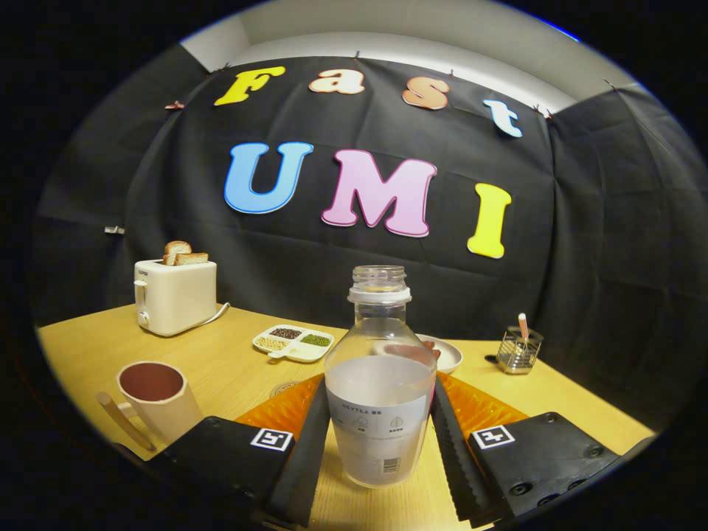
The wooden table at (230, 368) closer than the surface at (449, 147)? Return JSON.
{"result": true}
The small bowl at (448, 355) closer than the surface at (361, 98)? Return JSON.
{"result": true}
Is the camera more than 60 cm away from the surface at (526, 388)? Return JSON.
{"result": false}
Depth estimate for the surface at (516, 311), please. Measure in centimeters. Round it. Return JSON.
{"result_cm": 76}
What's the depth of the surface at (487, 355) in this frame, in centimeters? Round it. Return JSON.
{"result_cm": 49}
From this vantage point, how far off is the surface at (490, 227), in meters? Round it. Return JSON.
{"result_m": 0.75}
